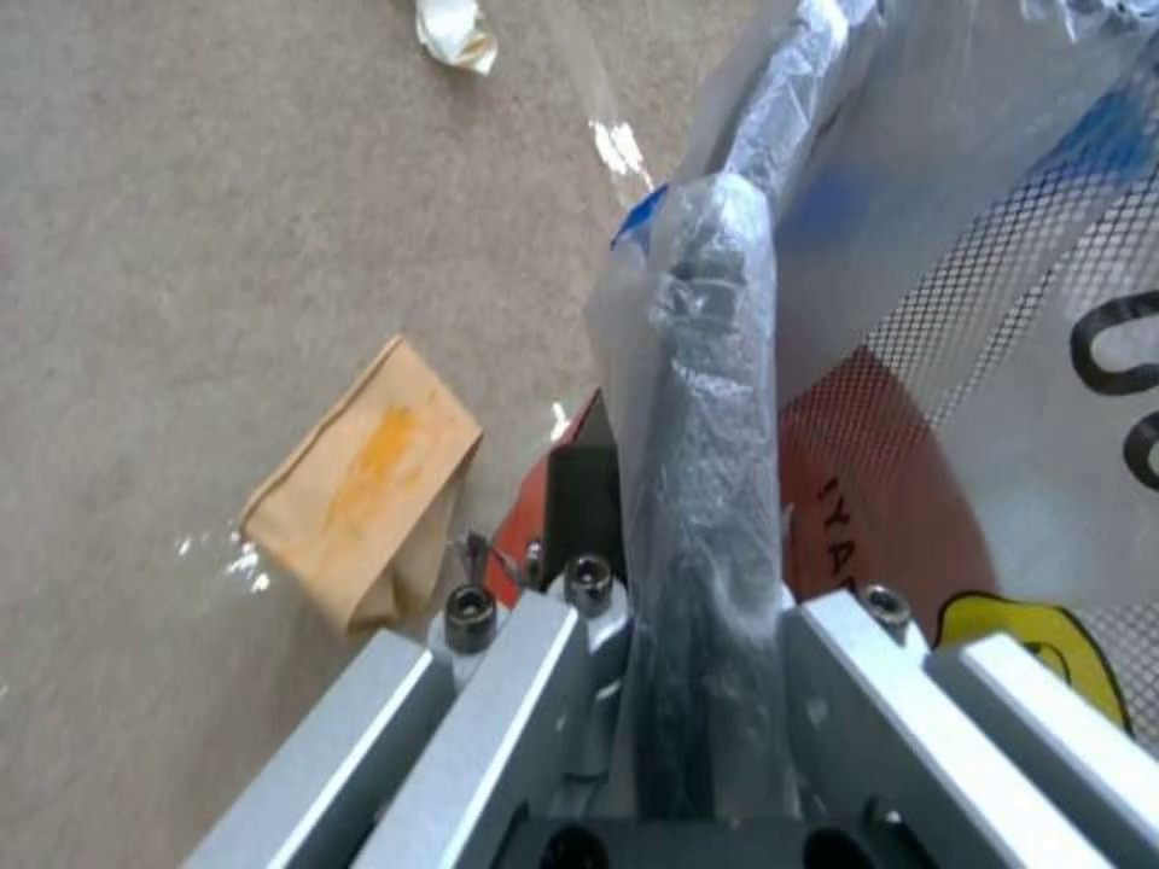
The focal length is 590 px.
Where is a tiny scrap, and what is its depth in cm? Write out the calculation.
Location: (351, 514)
Edges: (311, 430), (443, 549)
Apparent span = √((443 - 311)² + (549 - 430)²) = 178 px
Physical span ≈ 10.9 cm
Distance from the camera = focal length × physical span / apparent span = 590 × 10.9 / 178 = 36.1 cm
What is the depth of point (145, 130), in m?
0.48
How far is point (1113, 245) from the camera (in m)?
0.16
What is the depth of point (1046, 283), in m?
0.17
